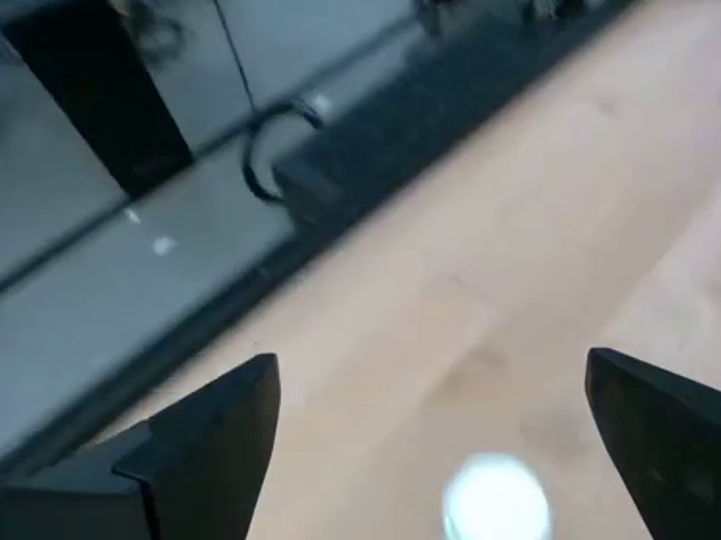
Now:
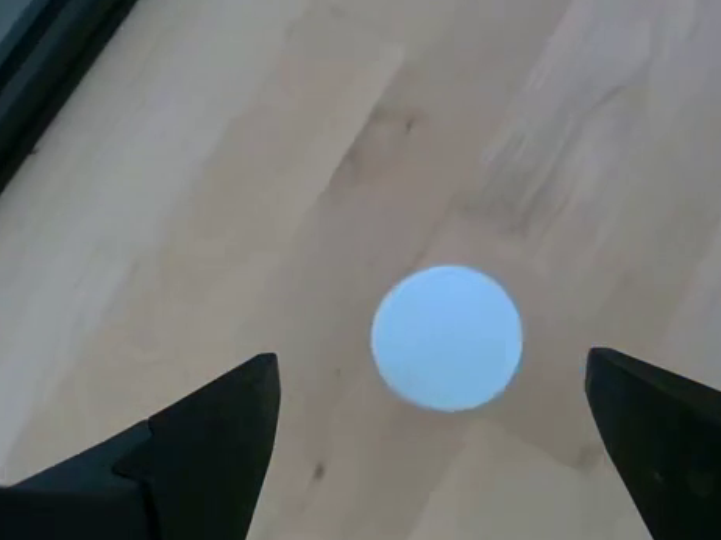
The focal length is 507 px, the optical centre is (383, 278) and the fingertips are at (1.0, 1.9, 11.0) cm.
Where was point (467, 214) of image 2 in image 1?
[526, 433]
